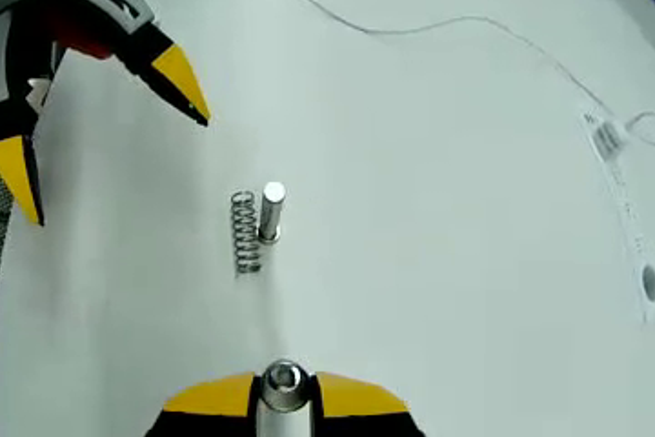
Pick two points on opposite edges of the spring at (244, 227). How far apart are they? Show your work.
Physical size: about 5.4 cm
Edges: (241, 191), (248, 271)
Size in pixels = sqrt((248 - 241)^2 + (271 - 191)^2) = 80 px
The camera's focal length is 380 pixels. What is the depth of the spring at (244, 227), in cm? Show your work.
Distance from the camera = focal length * physical size / size in pixels = 380 * 5.4 / 80 = 25.6 cm
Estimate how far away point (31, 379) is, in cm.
18.3
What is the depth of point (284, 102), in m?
0.304
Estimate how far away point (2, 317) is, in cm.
19.7
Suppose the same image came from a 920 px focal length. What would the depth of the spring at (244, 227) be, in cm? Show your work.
Distance from the camera = focal length * physical size / size in pixels = 920 * 5.4 / 80 = 62.1 cm
